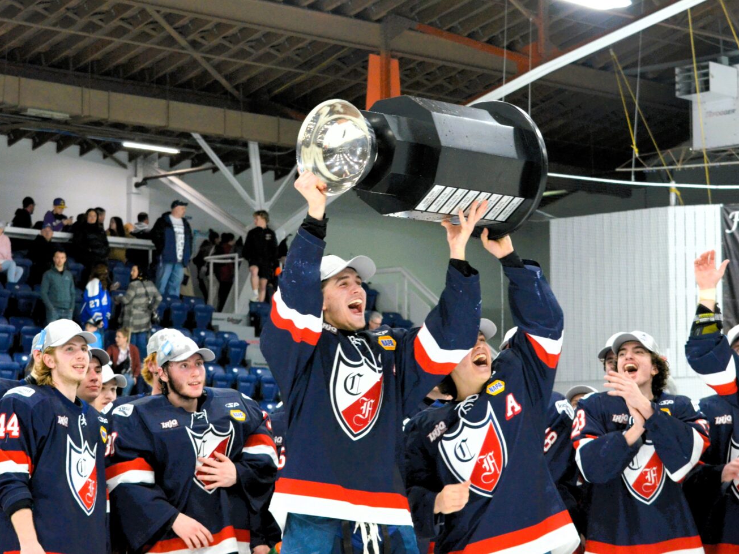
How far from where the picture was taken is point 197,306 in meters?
16.3

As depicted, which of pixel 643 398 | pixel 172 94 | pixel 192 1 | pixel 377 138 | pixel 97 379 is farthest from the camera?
pixel 172 94

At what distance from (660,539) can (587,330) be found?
28.0 feet

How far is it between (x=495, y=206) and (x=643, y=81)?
15.3 meters

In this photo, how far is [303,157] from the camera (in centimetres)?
332

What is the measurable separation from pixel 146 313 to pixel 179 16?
3831 mm

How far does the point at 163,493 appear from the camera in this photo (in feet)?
16.3

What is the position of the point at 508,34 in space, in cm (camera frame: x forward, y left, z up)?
(1517, -193, 336)

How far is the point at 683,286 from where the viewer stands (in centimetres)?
1258

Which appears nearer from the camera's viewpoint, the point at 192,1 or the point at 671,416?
the point at 671,416

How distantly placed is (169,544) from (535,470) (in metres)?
1.87

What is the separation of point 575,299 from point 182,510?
30.7ft

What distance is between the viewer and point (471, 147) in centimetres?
330

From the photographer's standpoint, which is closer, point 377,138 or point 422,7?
point 377,138

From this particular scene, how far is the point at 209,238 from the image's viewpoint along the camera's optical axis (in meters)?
19.0

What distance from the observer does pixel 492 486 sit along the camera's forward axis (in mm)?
4001

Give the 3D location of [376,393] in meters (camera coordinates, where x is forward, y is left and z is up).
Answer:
(3.63, -0.02, -0.38)

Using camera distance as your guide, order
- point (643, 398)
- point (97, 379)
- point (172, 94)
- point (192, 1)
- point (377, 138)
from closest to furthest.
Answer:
point (377, 138), point (643, 398), point (97, 379), point (192, 1), point (172, 94)

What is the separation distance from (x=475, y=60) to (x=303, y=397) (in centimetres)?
1188

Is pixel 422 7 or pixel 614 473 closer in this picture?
pixel 614 473

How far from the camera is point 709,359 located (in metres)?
4.74

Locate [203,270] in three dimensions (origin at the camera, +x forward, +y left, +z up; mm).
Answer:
(18654, 2810, 105)

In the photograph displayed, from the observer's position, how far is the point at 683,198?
15084mm
